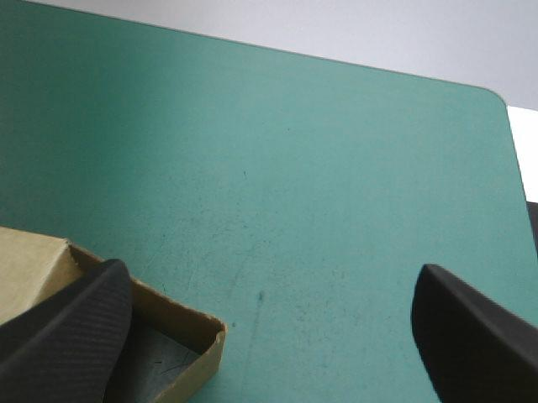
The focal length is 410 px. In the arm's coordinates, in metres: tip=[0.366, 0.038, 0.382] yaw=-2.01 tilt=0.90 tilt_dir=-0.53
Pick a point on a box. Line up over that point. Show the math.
Box: pixel (181, 322)
Spot straight below the gripper: (226, 383)
Offset right in the image ≈ -0.042 m
Offset up in the image ≈ 0.038 m
Image right, in the arm's axes = (cos(yaw), sin(yaw)) = (cos(-2.01), sin(-2.01)) = (-0.425, -0.905)
Image up, in the arm's axes = (-sin(yaw), cos(yaw)) = (0.905, -0.425)
Move = offset right × image right + offset up × image up = -0.042 × (-0.425, -0.905) + 0.038 × (0.905, -0.425) = (0.052, 0.022) m
Goal = tip + move = (0.366, 0.038) + (0.052, 0.022) = (0.418, 0.060) m
Distance to move = √(0.052² + 0.022²) = 0.056 m
Already lined up (within 0.02 m)? 0.056 ≥ 0.02, so no
